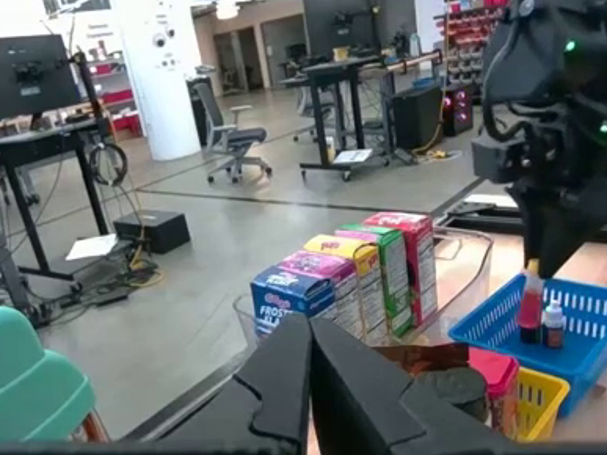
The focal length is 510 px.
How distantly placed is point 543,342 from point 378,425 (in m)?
0.508

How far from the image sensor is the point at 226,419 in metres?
0.062

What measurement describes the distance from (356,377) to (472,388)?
26.0 cm

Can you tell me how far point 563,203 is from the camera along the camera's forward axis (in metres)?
0.398

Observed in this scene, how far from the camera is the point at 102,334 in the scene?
6.885 feet

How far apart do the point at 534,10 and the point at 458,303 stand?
35.2cm

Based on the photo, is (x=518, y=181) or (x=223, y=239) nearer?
(x=518, y=181)

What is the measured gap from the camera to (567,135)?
381 millimetres

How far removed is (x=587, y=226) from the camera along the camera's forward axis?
399mm

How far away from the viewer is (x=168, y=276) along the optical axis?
2.563 metres

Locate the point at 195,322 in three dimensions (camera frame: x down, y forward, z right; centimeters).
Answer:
(39.5, 207.3, -45.3)

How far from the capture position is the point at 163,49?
14.118ft

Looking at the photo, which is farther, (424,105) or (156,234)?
(424,105)

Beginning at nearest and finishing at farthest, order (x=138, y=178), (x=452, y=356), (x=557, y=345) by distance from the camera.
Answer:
(x=452, y=356) < (x=557, y=345) < (x=138, y=178)

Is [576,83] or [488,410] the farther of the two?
[576,83]

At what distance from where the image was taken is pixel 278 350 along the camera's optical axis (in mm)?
86

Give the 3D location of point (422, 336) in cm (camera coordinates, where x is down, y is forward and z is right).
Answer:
(12.1, 57.2, 13.1)

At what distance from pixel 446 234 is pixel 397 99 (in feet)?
10.235

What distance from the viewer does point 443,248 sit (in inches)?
30.16

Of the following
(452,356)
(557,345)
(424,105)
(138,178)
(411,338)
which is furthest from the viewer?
(138,178)

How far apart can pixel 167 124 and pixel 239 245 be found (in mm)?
2121

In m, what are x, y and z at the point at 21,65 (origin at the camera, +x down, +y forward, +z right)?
(-0.638, 1.922, -1.108)

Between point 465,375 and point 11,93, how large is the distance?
2073 mm
